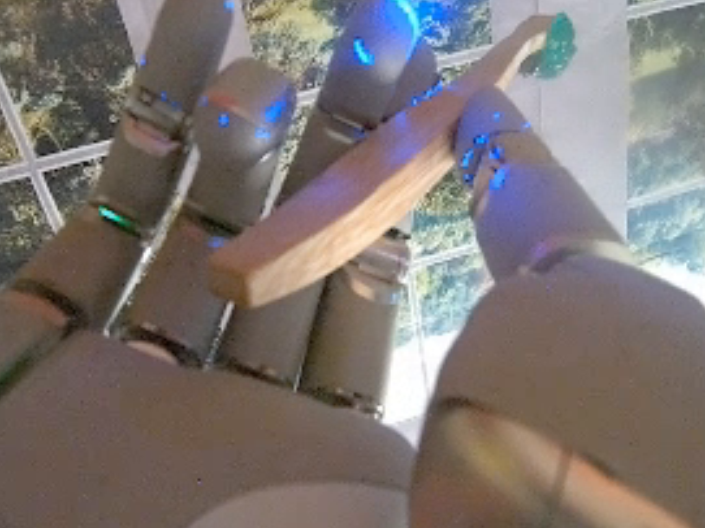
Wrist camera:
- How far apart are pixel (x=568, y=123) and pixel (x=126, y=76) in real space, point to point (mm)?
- Roughly 448mm.
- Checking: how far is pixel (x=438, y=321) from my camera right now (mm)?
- Looks like 691mm.
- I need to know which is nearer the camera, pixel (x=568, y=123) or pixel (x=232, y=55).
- Pixel (x=232, y=55) is the nearer one.
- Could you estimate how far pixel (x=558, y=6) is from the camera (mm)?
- Roughly 568mm from the viewpoint.
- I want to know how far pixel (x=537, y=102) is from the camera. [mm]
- Roughly 606mm from the viewpoint.
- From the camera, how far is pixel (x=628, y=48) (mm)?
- Pixel (x=628, y=48) sits about 605mm away.
